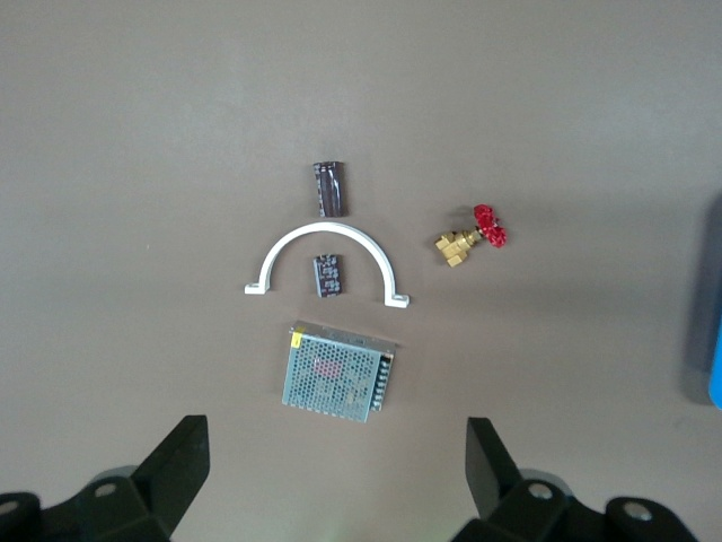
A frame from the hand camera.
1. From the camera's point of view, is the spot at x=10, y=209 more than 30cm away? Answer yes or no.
yes
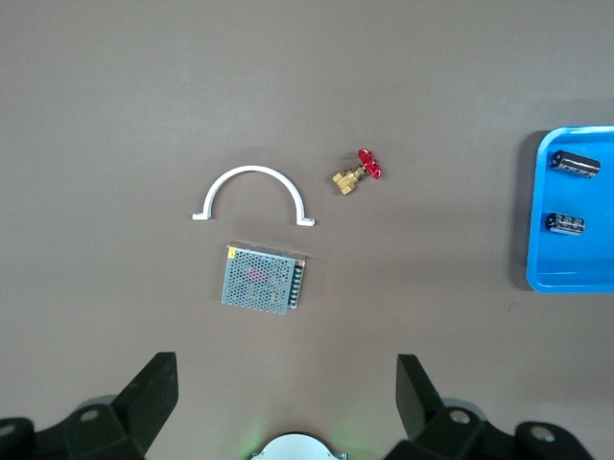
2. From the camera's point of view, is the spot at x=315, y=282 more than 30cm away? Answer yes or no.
yes
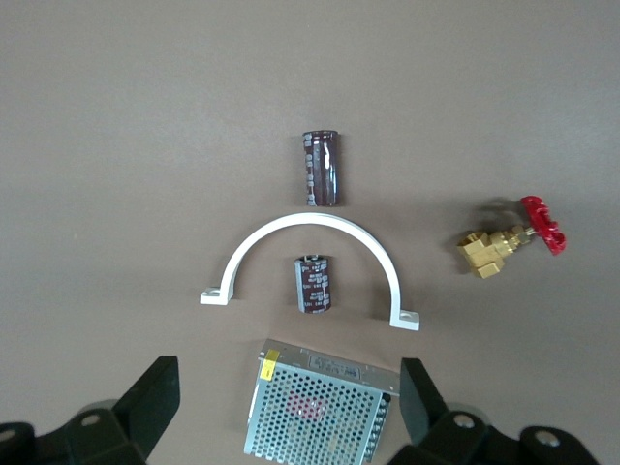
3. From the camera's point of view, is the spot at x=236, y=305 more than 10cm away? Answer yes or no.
yes
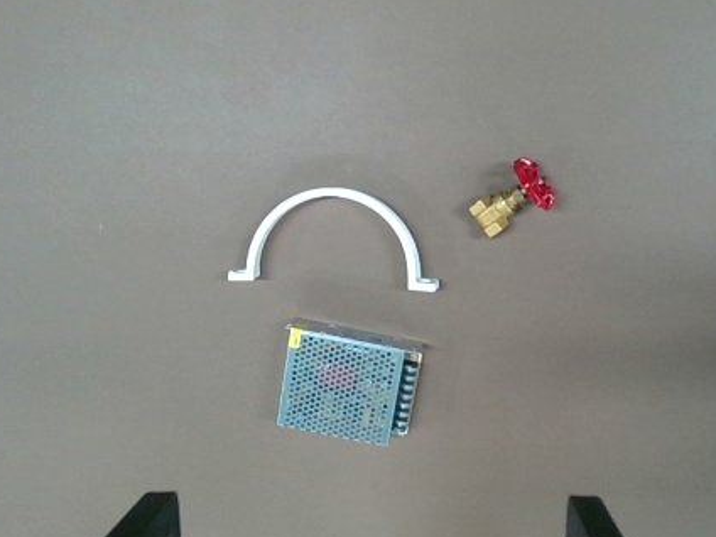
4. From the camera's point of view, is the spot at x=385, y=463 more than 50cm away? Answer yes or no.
yes
